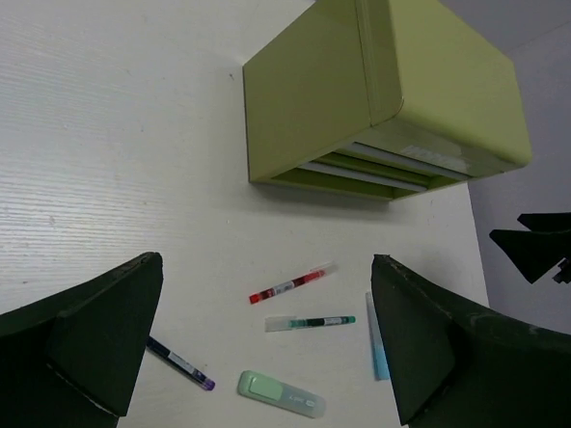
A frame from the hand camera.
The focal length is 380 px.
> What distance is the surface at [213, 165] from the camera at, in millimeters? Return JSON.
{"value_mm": 415}
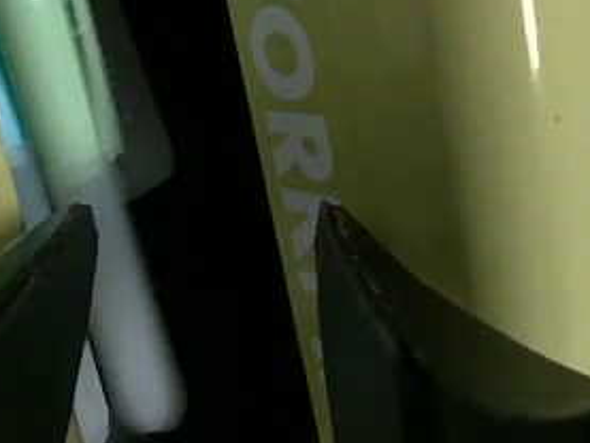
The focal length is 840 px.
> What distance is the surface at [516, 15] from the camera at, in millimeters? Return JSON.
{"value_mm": 123}
